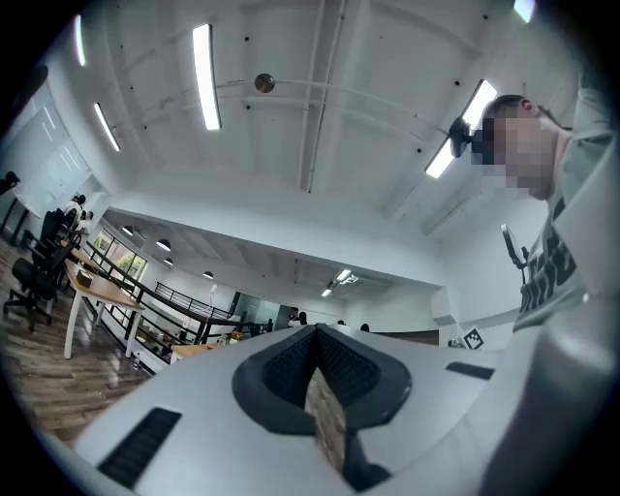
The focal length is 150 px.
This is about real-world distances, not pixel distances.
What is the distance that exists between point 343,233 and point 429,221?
1.77m

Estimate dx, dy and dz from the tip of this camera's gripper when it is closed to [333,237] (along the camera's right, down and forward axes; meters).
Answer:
(0.313, -0.244, 2.053)

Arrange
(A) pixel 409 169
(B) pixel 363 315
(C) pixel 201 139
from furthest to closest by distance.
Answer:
(B) pixel 363 315
(C) pixel 201 139
(A) pixel 409 169

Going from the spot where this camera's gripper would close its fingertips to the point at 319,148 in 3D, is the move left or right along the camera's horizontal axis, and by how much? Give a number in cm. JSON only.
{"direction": "right", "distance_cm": 9.1}

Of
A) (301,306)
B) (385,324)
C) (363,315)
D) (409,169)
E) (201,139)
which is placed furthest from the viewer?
(301,306)

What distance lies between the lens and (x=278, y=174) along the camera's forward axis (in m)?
2.61

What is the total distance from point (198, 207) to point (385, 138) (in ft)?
10.30

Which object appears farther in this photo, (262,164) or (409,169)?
(262,164)

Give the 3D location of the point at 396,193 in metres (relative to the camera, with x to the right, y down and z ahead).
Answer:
(1.430, -0.974, 2.193)

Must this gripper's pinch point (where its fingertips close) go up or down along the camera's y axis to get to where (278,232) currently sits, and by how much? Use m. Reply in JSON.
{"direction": "up", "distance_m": 0.308}

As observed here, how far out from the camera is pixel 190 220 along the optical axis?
78.45 inches

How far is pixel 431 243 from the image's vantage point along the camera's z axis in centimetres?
239.4

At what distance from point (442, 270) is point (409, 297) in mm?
1263

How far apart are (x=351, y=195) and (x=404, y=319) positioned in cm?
316.8

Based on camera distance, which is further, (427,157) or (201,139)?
(201,139)

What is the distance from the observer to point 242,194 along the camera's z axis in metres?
2.38

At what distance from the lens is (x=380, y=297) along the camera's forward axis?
14.374ft

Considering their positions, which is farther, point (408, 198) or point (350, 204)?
point (350, 204)

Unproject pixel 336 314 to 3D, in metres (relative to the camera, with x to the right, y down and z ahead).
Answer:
(1.090, 2.856, 6.200)

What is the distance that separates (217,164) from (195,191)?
2.586 feet

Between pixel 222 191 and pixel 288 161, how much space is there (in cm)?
133.6

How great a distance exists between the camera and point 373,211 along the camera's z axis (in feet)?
8.26

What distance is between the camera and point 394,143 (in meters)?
1.59

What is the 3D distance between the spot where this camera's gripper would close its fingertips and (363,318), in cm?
591.2

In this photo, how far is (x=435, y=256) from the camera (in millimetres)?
2272

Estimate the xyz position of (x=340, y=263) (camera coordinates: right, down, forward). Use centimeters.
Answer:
(38.8, 17.1, 198.0)

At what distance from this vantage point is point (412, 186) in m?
1.86
